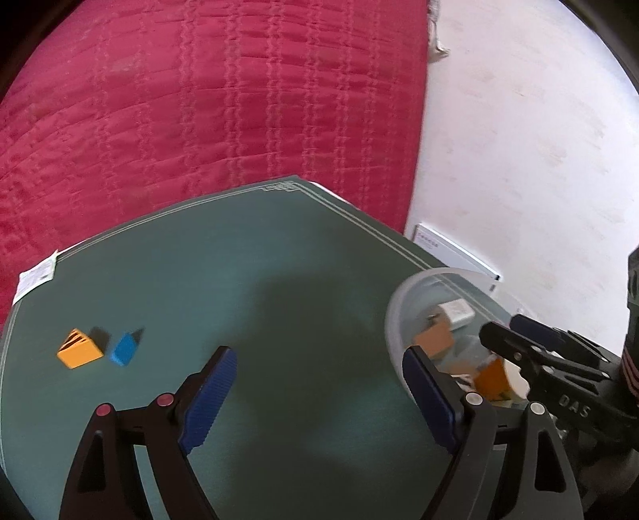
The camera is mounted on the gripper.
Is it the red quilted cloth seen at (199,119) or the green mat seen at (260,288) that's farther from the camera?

the red quilted cloth

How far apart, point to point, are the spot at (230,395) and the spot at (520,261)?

roughly 86.1 cm

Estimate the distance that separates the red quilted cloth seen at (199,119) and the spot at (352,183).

roughly 48.3 cm

